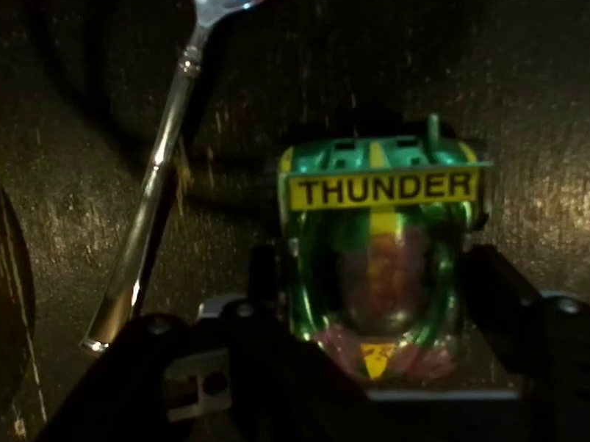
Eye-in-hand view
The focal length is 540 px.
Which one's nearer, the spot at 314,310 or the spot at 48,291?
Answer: The spot at 314,310.
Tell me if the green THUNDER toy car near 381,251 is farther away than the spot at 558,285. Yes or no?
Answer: No.
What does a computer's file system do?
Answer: It organizes how files are stored on a drive and found again later.
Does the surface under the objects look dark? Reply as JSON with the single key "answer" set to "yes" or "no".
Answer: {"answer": "yes"}
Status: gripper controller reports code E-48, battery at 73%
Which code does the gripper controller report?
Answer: Code E-48
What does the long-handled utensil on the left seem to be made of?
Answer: It seems to be made of shiny metal.
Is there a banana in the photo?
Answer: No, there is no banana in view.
